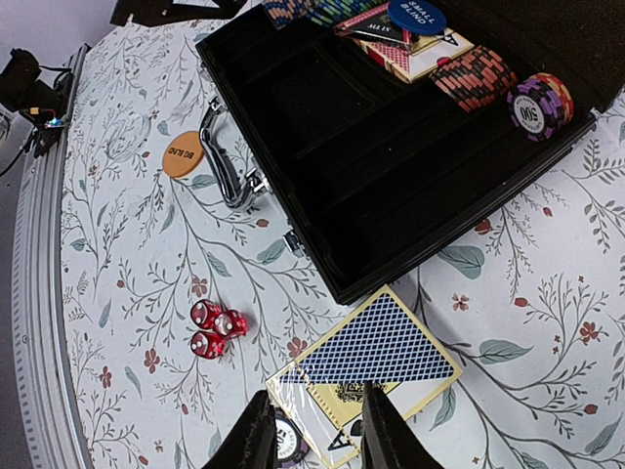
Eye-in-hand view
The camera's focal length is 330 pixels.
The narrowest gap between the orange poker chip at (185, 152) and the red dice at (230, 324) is 13 centimetres.
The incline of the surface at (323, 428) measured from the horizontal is 1°.
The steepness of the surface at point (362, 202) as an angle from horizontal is 58°.
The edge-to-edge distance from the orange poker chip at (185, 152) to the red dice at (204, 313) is 12 centimetres.
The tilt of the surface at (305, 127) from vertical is 88°.
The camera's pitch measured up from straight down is 26°.
